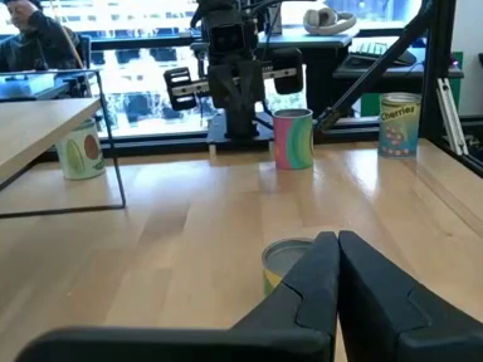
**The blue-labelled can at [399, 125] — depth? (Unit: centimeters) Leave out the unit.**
66.9

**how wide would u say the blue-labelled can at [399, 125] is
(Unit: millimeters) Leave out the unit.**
62

